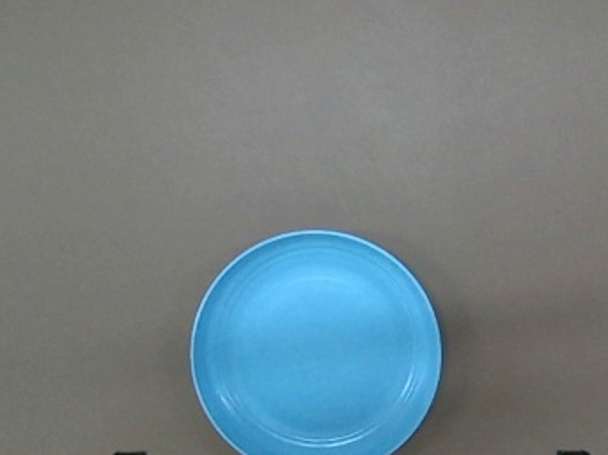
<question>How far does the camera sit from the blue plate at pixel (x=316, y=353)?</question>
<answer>around 56.9 cm</answer>
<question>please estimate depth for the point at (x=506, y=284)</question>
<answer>around 55.1 cm</answer>
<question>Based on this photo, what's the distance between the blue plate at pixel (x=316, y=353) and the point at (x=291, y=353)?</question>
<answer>around 2.0 cm</answer>
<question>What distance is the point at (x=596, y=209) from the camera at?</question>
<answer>around 53.9 cm</answer>
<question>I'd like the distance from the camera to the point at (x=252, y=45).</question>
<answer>around 56.5 cm</answer>
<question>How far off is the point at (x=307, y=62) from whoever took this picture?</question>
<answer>around 56.1 cm</answer>
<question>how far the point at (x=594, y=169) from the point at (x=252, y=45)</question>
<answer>around 29.8 cm</answer>
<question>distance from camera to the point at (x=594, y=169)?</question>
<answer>around 53.7 cm</answer>
